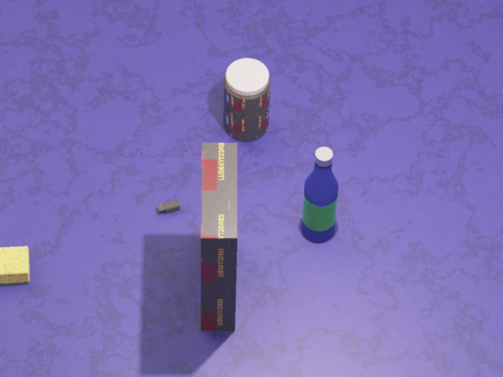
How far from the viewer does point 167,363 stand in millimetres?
3504

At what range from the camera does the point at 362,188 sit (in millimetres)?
3729

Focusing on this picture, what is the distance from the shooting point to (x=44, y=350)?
11.527 feet

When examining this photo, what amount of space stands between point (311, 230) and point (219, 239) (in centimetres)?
35.1

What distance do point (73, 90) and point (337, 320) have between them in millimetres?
701

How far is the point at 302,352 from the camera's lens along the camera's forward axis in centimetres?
352.2

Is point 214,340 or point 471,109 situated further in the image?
point 471,109

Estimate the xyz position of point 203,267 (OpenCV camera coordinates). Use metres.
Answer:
(-0.079, 0.131, 3.379)

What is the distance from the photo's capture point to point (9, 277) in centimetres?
357.0

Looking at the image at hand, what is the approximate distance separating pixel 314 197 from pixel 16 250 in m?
0.536

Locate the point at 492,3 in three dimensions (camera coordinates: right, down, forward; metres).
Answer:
(0.473, -0.364, 3.995)

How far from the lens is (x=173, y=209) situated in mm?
3680

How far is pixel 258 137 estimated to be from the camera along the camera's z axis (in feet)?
12.406

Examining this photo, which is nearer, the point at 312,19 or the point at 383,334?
the point at 383,334

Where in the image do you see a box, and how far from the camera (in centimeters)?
[218, 236], 331.1 centimeters

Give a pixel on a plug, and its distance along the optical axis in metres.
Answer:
(168, 206), 3.675 metres

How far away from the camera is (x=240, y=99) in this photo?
3680mm

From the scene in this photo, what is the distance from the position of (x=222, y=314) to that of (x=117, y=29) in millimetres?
715

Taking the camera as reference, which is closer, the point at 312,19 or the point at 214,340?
the point at 214,340
